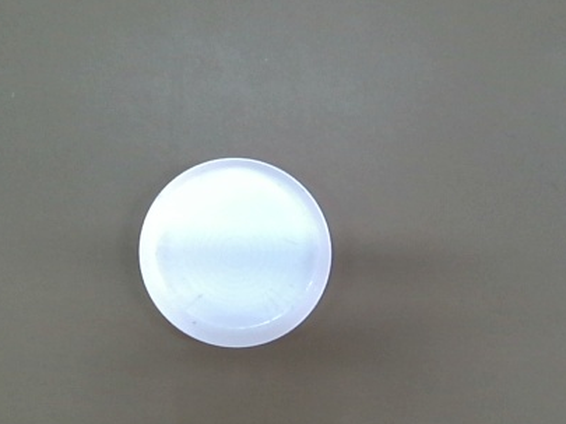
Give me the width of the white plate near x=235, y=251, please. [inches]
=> 7
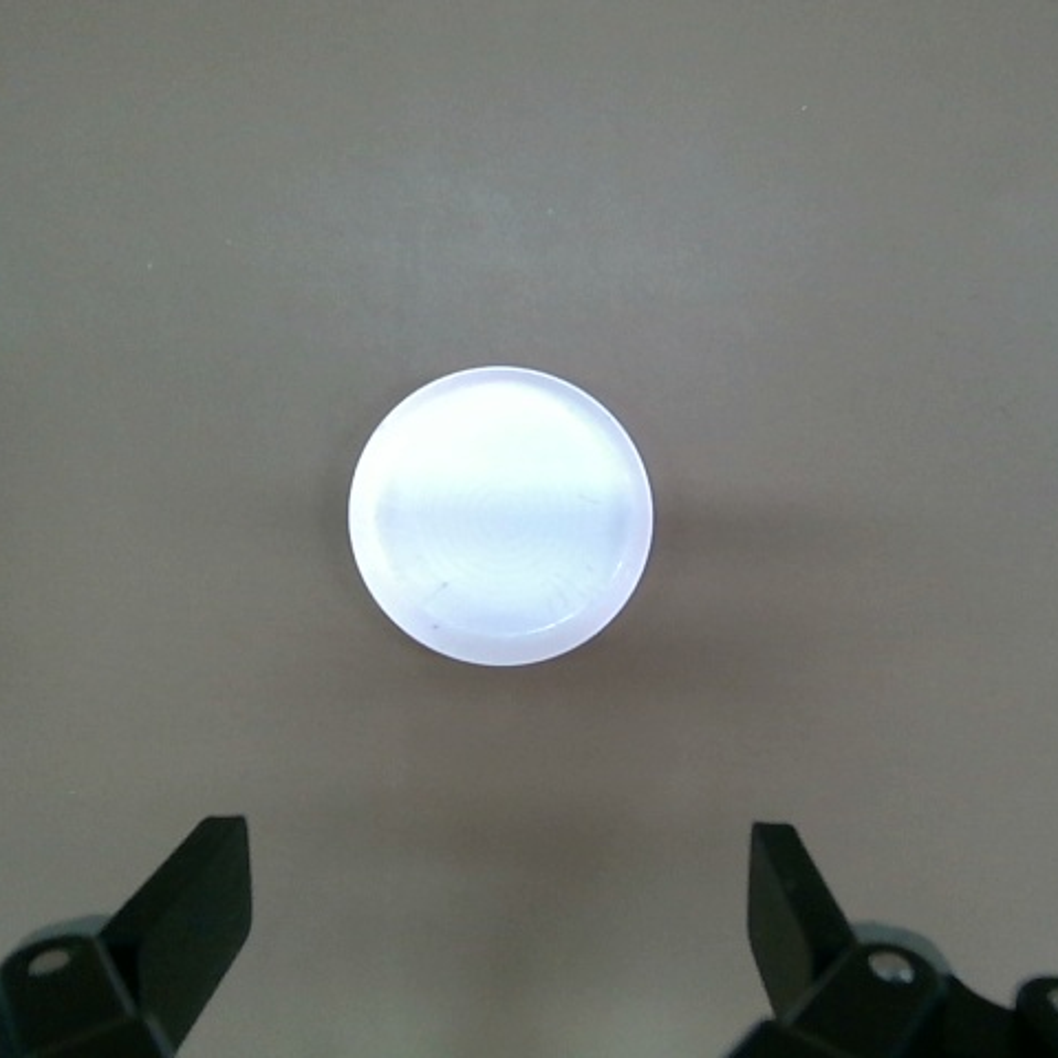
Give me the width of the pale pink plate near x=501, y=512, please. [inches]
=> 7
